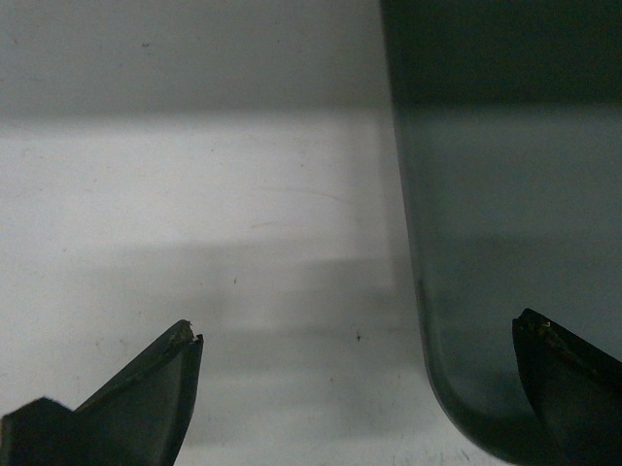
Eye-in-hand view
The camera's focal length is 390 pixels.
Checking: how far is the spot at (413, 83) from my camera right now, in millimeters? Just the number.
138
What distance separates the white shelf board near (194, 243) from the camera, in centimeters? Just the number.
14
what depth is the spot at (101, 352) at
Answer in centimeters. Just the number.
13
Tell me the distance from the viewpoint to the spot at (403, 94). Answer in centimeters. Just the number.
14
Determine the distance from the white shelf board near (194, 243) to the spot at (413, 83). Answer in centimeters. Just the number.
10
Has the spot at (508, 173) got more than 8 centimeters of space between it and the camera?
Yes.
